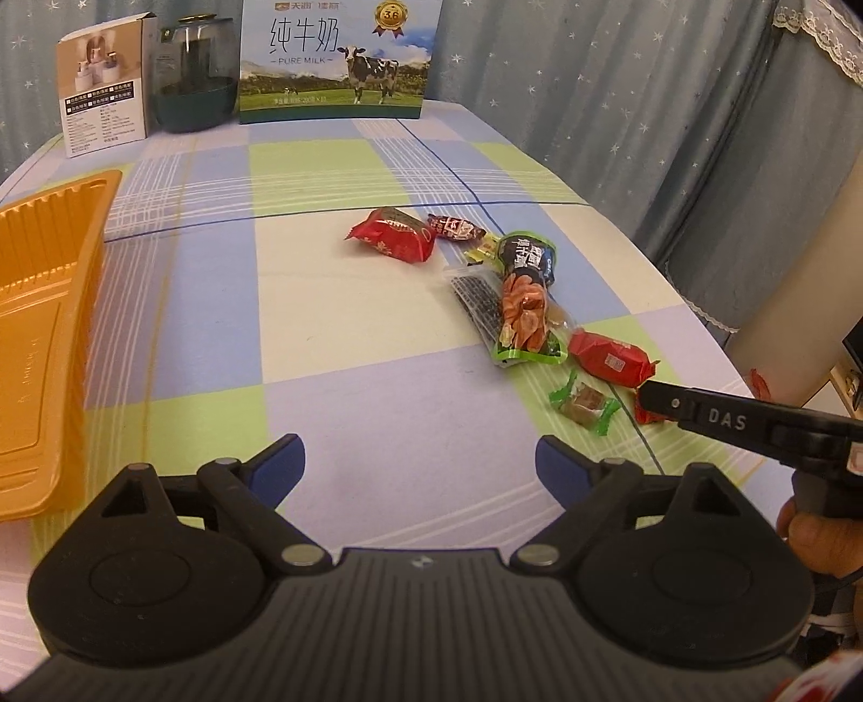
Length of the red snack packet near x=394, y=233 (longest side)? 0.056 meters
Does the width of the red snack packet near x=394, y=233 exceed 0.01 meters? True or false? true
please estimate depth for the red snack packet near x=394, y=233 0.295 meters
